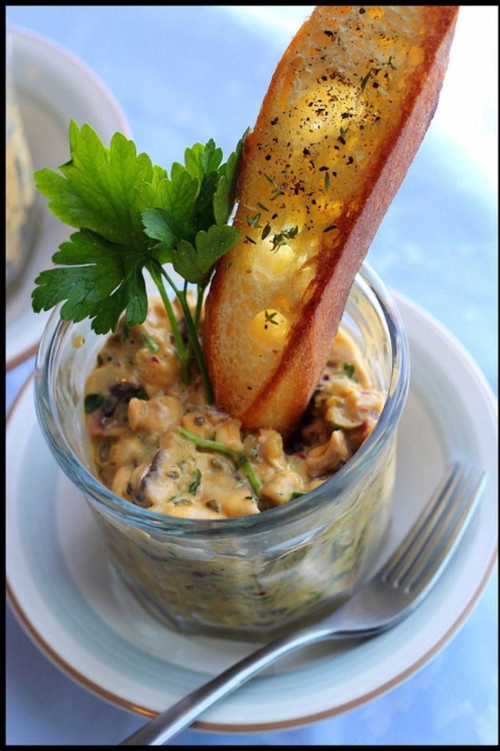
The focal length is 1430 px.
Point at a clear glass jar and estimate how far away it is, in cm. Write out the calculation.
Position in the image: (254, 547)
Endpoints: (86, 498), (392, 498)
Span in pixels = 392 − 86 = 306 px
Actual span ≈ 7.3 cm
Distance = focal length × actual span ÷ span in pixels = 1430 × 7.3 ÷ 306 = 34.1 cm
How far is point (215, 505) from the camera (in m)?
0.323
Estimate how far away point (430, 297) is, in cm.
48.0
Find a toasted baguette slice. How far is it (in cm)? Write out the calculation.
Position in the image: (318, 197)
Endpoints: (238, 417), (390, 8)
Span in pixels = √((390 − 238)² + (417 − 8)²) = 436 px
Actual span ≈ 9.3 cm
Distance = focal length × actual span ÷ span in pixels = 1430 × 9.3 ÷ 436 = 30.5 cm
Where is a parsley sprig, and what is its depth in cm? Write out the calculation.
Position in the image: (137, 233)
Endpoints: (113, 330), (149, 157)
Span in pixels = √((149 − 113)² + (330 − 157)²) = 177 px
Actual span ≈ 4.0 cm
Distance = focal length × actual span ÷ span in pixels = 1430 × 4.0 ÷ 177 = 32.3 cm
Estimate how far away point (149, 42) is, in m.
0.546
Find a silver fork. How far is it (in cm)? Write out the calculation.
Position in the image: (359, 609)
Endpoints: (119, 744), (485, 480)
Span in pixels = √((485 − 119)² + (744 − 480)²) = 451 px
Actual span ≈ 11.7 cm
Distance = focal length × actual span ÷ span in pixels = 1430 × 11.7 ÷ 451 = 37.1 cm
